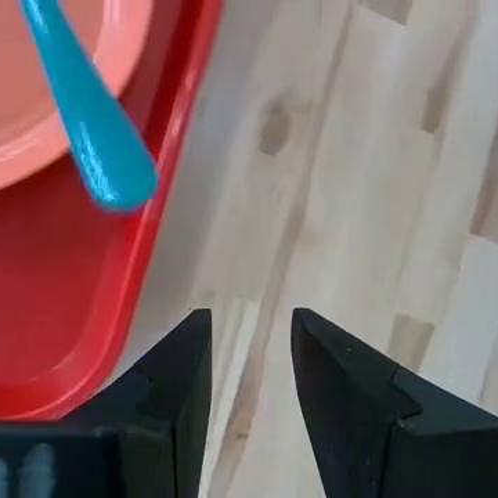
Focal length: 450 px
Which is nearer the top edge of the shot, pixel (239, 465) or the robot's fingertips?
The robot's fingertips.

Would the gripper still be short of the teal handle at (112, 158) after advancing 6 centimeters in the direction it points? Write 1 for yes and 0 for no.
0

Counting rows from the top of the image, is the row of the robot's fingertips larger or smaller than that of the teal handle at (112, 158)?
Larger.

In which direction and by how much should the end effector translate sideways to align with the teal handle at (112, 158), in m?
Left by 0.039 meters.

